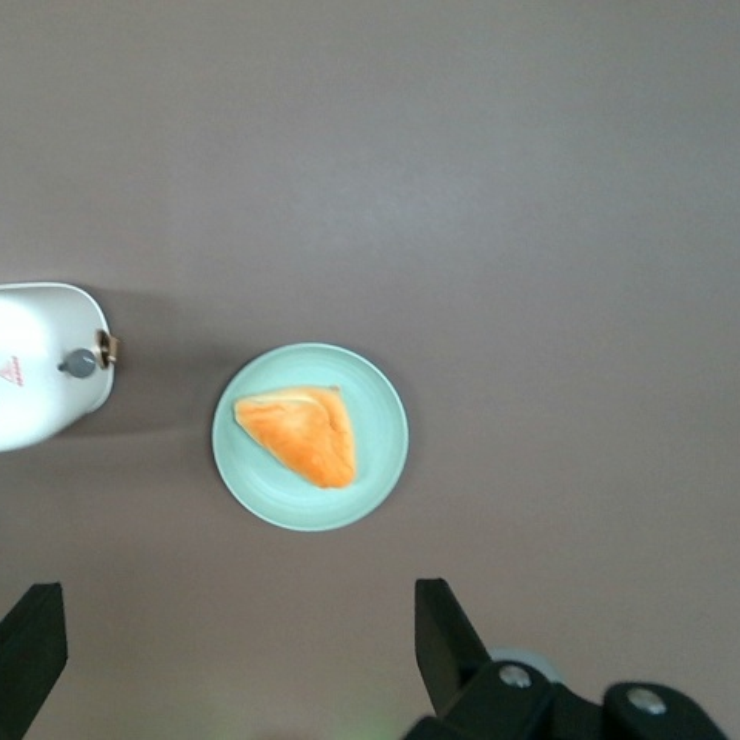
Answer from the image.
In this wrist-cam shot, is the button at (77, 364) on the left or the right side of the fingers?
left

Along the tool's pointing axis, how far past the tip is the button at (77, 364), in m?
approx. 0.323 metres

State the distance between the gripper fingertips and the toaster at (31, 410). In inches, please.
approx. 14.2 inches

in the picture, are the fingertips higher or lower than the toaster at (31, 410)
lower

